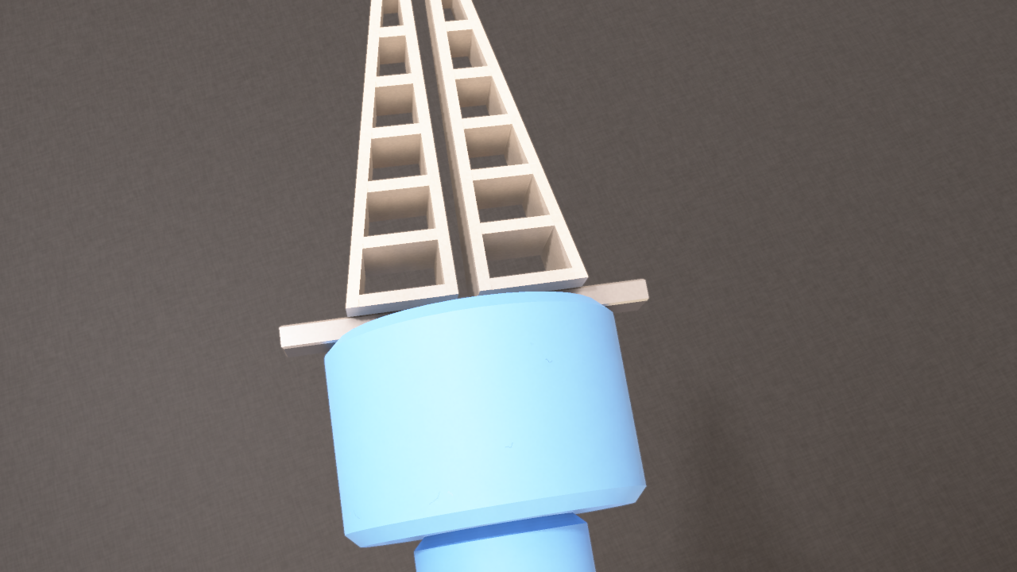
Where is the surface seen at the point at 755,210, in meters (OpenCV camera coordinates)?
(0.299, -0.091, 1.232)

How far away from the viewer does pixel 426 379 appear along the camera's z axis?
0.742 feet

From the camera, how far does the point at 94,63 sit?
133.0 centimetres

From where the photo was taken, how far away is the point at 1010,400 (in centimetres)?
113.2

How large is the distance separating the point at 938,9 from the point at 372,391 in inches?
52.28

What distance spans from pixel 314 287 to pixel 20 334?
34.1 centimetres

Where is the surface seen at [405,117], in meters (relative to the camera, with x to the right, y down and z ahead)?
(-0.130, -0.214, 1.292)

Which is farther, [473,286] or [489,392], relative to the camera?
[473,286]

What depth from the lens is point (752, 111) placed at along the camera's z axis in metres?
1.29

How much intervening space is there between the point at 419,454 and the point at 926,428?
1.02 meters

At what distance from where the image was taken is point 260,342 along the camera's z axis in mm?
1170

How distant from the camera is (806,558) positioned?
1.07m

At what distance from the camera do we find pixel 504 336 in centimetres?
22.8

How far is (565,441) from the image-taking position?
0.23m

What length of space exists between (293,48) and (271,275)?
0.33 m

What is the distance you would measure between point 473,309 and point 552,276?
35 millimetres

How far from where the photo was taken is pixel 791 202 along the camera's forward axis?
1.24 m

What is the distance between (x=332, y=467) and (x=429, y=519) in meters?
0.92

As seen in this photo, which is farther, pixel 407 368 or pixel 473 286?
pixel 473 286

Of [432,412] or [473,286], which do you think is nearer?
[432,412]

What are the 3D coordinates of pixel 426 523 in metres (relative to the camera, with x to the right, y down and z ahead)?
(-0.018, 0.052, 0.221)
